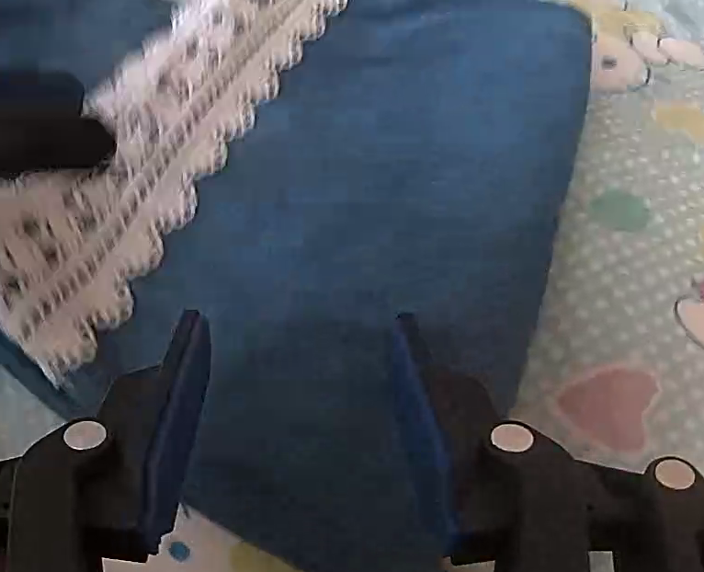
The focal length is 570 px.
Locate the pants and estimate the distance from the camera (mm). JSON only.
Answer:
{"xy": [378, 155], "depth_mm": 177}

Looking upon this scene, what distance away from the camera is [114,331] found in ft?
0.49

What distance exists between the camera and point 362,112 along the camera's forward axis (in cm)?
18.8

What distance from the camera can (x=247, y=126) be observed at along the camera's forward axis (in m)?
0.19

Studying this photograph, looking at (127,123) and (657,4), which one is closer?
(127,123)

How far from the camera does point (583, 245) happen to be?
16.8cm

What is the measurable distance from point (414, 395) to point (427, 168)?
9.5cm

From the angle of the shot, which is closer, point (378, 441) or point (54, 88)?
point (378, 441)

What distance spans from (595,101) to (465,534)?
0.635 ft

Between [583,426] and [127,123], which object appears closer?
[583,426]

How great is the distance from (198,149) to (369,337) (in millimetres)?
90

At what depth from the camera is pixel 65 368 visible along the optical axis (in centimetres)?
14.6

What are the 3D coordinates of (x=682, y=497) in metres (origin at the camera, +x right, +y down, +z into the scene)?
(0.047, 0.032, 0.066)

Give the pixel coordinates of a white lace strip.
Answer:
(157, 155)

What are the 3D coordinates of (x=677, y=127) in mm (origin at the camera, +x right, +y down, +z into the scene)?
(137, -59, 200)

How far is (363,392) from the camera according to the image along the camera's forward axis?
0.14m

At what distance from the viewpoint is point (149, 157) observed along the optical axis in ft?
0.58

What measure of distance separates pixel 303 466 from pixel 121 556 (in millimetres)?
67

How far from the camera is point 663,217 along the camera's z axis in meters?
0.17
